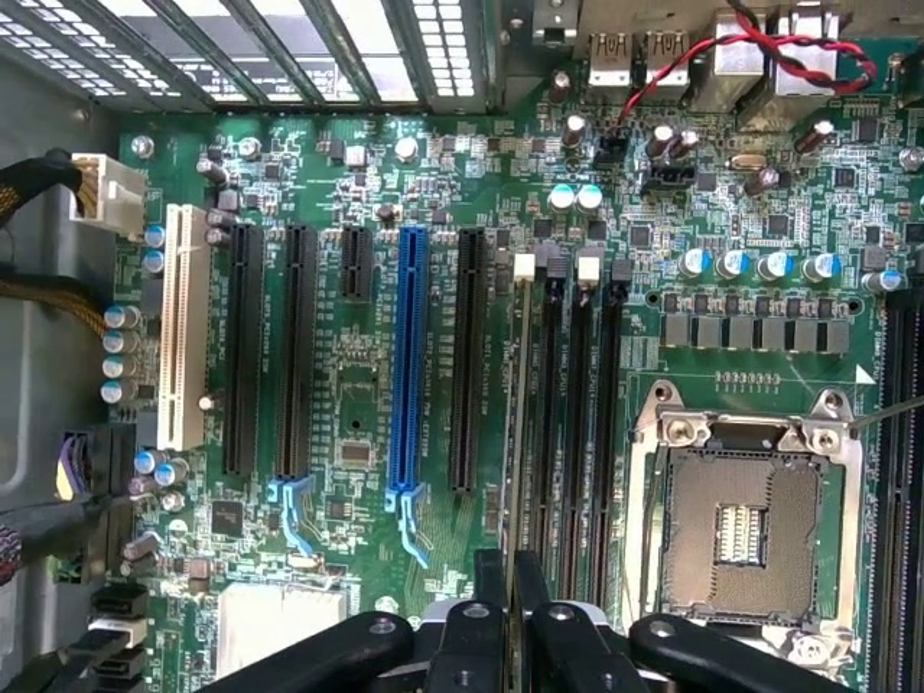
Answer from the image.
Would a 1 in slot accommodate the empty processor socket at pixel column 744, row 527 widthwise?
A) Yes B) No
B
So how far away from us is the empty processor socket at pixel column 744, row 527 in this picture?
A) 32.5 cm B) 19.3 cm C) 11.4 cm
B
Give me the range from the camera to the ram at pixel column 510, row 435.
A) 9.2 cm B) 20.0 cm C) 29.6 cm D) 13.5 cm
B
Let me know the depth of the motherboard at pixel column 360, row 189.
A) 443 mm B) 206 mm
B
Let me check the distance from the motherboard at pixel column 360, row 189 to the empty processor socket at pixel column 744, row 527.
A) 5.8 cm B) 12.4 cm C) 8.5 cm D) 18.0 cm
D
